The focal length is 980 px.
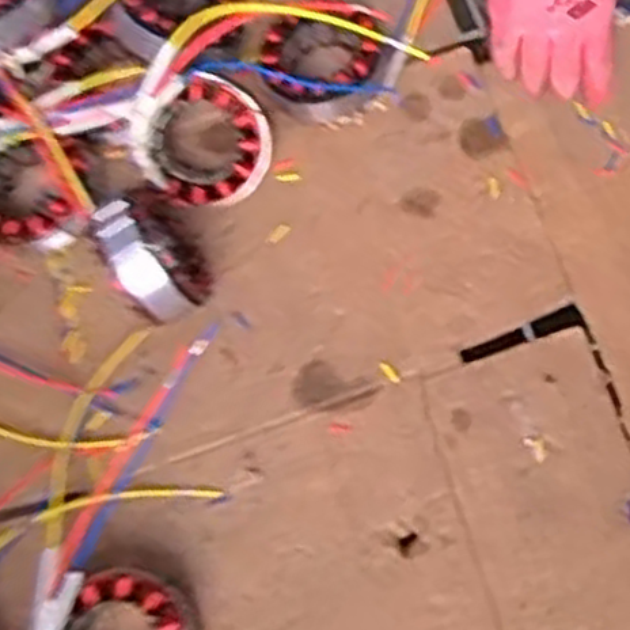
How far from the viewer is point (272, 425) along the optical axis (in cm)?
64.5

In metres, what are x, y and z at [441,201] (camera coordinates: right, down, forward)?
(0.087, -0.078, 0.663)

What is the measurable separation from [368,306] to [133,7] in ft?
0.82

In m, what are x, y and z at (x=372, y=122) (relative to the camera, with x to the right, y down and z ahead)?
(0.041, -0.136, 0.688)

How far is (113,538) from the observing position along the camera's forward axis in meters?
0.65

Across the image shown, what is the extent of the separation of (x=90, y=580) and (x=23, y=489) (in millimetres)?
70

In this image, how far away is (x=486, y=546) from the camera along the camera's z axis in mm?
607

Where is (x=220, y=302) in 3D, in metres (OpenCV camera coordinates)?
(-0.060, -0.010, 0.668)

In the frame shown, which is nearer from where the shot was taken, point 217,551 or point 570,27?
point 570,27

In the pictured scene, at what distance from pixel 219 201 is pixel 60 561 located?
9.25 inches

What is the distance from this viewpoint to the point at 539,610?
1.953 ft

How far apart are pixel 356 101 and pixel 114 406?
25.4 centimetres

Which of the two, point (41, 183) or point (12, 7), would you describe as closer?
point (12, 7)

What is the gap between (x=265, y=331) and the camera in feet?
2.17

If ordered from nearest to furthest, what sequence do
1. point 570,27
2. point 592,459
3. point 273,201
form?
1. point 570,27
2. point 592,459
3. point 273,201

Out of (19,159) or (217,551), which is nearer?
(217,551)

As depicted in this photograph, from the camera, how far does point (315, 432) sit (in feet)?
2.10

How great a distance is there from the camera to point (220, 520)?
63.8cm

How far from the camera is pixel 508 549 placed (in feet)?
1.99

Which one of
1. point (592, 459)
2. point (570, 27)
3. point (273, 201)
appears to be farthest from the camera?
point (273, 201)

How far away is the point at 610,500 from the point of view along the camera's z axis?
0.60 m

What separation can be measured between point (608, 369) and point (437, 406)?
11.3cm

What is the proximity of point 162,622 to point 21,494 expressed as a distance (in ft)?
0.38
